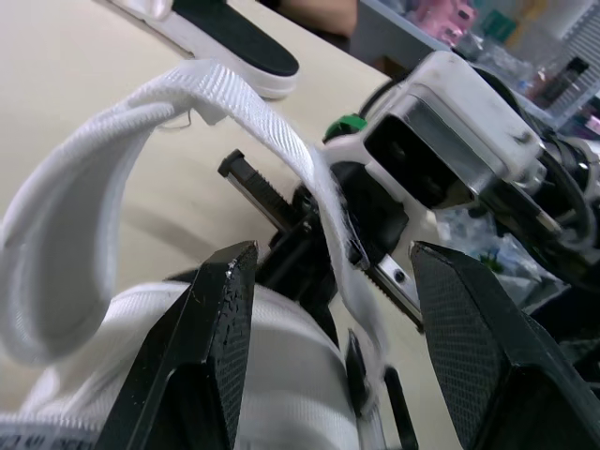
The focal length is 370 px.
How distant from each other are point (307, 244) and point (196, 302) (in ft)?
0.296

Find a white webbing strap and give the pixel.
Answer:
[254, 118]

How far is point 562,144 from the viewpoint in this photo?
10.23 inches

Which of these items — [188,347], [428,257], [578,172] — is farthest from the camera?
[578,172]

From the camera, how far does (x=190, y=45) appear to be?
1.019ft

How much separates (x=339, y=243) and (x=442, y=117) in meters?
0.052

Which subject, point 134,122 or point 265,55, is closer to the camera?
point 134,122

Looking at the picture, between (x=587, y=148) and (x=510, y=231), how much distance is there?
7.90 inches

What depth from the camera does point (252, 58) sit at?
30.9 centimetres

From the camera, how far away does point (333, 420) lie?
0.335 ft

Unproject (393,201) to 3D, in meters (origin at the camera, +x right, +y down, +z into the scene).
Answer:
(0.040, -0.011, 0.161)

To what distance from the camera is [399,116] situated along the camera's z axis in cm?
11.7

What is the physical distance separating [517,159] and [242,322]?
3.76 inches

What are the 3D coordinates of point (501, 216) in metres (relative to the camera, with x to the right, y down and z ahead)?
(0.074, -0.003, 0.136)

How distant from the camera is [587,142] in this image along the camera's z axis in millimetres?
277

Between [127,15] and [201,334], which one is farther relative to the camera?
[127,15]

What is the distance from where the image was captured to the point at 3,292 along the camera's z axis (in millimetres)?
67

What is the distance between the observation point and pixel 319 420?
9.9 cm
